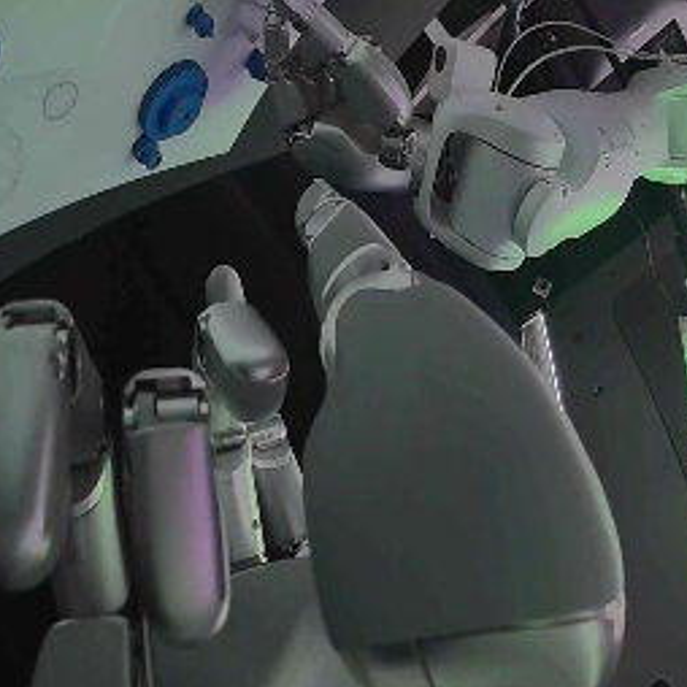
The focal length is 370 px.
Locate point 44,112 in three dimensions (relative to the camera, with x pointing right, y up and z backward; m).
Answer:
(-0.174, 0.109, -0.153)

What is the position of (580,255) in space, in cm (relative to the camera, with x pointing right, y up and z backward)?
(185.4, 54.7, -249.0)

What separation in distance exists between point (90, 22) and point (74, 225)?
18.5 cm

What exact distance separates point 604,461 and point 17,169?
6.589ft

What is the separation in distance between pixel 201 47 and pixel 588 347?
2438 mm

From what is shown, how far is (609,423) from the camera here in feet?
5.098

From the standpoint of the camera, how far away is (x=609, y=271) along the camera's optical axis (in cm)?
231.1

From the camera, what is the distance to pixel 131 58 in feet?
0.603

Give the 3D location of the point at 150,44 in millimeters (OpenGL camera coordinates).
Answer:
(-126, 159, -189)

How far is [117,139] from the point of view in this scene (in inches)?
9.14

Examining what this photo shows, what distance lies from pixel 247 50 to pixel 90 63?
163mm

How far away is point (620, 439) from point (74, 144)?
2.033 m

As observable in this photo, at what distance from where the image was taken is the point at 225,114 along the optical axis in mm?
347

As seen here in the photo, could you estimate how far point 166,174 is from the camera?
35.5cm

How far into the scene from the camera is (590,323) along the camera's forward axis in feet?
7.008

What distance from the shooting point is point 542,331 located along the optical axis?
2490mm

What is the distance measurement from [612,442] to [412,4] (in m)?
1.758

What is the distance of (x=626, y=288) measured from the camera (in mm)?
2074
